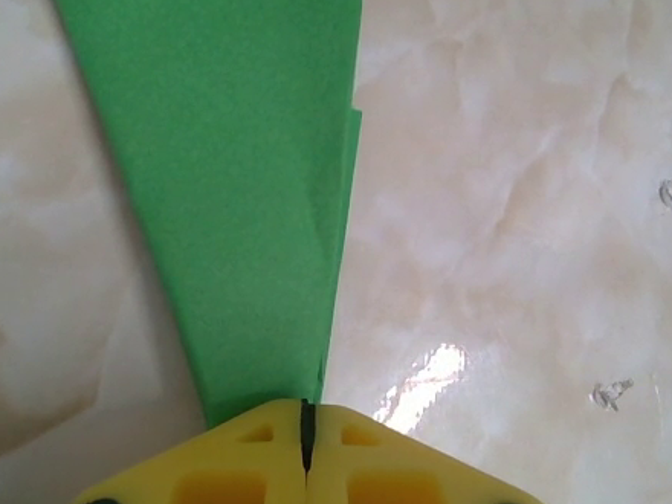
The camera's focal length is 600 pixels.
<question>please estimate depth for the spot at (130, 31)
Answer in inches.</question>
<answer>It's about 3.4 in away.</answer>
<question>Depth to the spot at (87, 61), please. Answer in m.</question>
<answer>Looks like 0.086 m.</answer>
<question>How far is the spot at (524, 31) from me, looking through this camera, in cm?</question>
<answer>13.1 cm, roughly.</answer>
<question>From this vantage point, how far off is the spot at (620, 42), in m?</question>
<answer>About 0.145 m from the camera.</answer>
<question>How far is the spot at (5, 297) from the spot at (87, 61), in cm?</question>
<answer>It comes to 3.6 cm.</answer>
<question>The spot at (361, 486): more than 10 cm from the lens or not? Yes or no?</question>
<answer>no</answer>
